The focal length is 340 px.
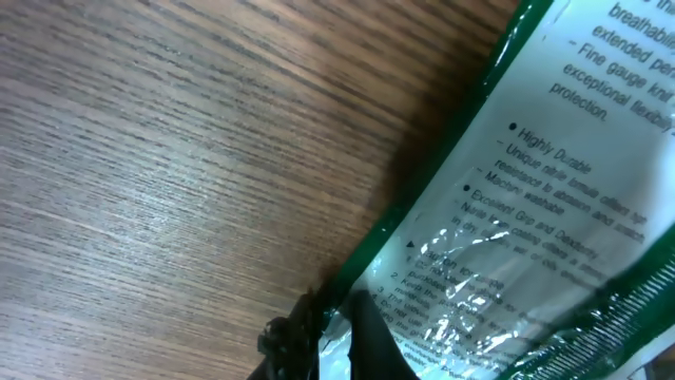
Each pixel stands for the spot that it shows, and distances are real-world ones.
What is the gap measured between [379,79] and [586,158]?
0.052m

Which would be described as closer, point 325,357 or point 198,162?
point 198,162

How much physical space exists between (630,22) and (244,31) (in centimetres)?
7.6

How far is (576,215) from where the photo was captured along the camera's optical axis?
8.6 centimetres

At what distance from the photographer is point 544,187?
8.3 centimetres

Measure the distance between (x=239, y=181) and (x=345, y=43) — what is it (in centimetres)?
4.0

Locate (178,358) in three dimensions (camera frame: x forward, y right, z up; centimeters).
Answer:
(11.0, -5.1, -5.4)

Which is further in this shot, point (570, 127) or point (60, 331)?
point (60, 331)

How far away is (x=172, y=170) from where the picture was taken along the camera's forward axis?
83 millimetres

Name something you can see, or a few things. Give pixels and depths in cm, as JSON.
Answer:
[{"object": "package", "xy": [528, 201], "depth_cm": 8.5}]

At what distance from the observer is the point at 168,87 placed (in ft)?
0.245

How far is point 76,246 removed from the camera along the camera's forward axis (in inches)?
3.59

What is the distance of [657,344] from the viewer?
3.63 inches

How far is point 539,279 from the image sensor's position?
9.3cm

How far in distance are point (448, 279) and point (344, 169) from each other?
0.140 ft

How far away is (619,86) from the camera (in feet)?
0.235

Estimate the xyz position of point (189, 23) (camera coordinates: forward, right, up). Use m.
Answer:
(0.069, -0.030, 0.034)
